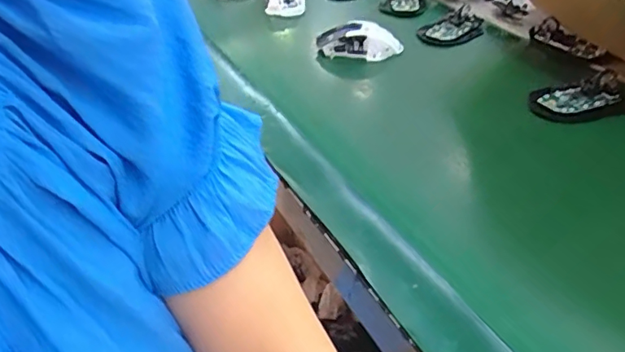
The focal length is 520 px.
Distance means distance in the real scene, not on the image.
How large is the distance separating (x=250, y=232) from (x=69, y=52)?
0.11 metres

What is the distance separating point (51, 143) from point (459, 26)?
0.70m

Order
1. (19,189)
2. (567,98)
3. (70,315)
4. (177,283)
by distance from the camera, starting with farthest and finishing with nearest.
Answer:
1. (567,98)
2. (177,283)
3. (70,315)
4. (19,189)

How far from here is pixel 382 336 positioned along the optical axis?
0.39 meters

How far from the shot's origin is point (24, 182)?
17.6cm

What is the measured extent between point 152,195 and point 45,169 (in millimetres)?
47

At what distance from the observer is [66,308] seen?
195mm

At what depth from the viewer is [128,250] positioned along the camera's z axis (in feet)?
0.70

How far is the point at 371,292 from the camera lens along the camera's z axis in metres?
0.38

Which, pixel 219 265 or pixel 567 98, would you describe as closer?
pixel 219 265

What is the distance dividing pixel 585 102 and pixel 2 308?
0.57 m

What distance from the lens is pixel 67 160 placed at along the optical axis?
188 mm

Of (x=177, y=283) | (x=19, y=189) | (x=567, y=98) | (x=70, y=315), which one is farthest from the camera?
(x=567, y=98)

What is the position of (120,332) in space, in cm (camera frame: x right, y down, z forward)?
(-7.9, 6.4, 21.2)

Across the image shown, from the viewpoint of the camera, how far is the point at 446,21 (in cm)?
75.3

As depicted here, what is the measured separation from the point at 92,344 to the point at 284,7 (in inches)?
28.14

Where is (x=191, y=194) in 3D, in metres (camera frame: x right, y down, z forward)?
(-0.054, 0.008, 0.232)

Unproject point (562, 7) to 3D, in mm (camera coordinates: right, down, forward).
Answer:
(311, -209, 642)

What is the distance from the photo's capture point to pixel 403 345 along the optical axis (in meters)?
0.36

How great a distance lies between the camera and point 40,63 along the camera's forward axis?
18.2 centimetres

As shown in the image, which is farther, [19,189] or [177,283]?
[177,283]

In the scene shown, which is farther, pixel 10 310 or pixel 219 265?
pixel 219 265

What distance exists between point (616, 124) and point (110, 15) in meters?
0.53
